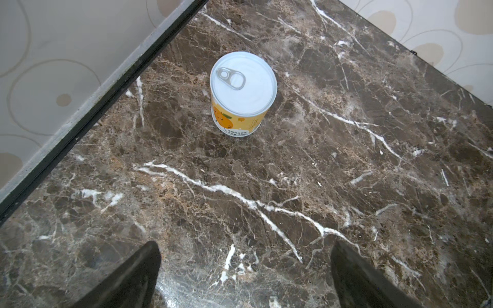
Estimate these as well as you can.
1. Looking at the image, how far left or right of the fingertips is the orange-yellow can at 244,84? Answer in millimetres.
right: 2 mm
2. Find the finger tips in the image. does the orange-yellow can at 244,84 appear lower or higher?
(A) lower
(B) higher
B
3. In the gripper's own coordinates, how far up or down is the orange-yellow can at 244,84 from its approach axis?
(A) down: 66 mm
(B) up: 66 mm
B
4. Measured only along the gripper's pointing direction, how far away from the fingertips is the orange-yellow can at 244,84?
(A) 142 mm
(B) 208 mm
A
